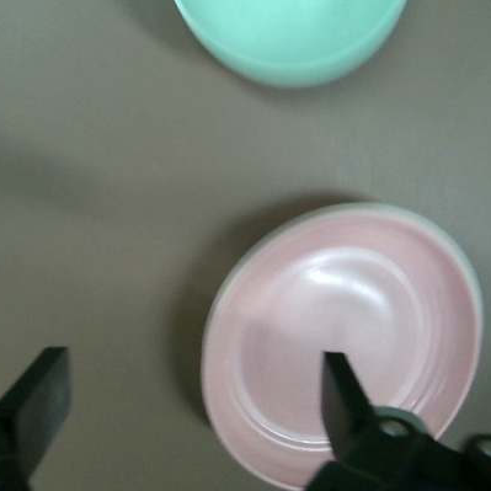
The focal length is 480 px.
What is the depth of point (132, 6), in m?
0.278
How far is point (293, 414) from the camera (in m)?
0.328
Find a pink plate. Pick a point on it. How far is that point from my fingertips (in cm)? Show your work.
Where the fingertips would meet: at (195, 381), depth ≈ 16.4 cm
Pink plate: at (362, 281), depth ≈ 32.0 cm
Ahead = object depth − fingertip depth = 32.0 − 16.4 = 15.6 cm
Right of the fingertips ≈ 10.2 cm
Down from the fingertips ≈ -0.8 cm
Straight-line distance = √(ahead² + right² + down²) = √(15.6² + 10.2² + (-0.8)²) = 18.7 cm
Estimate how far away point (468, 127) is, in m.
0.326
